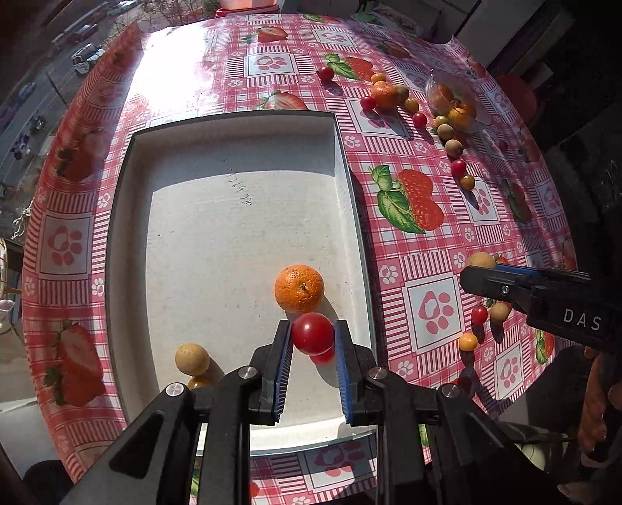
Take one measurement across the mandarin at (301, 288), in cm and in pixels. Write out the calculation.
Real span: about 3.6 cm
Edge pixels: (274, 296), (323, 282)
Span in pixels = sqrt((323 - 274)^2 + (296 - 282)^2) = 51 px
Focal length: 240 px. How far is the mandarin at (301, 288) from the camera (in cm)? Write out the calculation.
Depth = focal length * real span / span in pixels = 240 * 3.6 / 51 = 16.9 cm
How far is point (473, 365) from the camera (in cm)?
21.5
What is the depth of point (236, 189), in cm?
20.0
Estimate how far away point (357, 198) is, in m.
0.225
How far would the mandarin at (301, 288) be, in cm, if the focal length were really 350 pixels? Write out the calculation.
Depth = focal length * real span / span in pixels = 350 * 3.6 / 51 = 24.7 cm
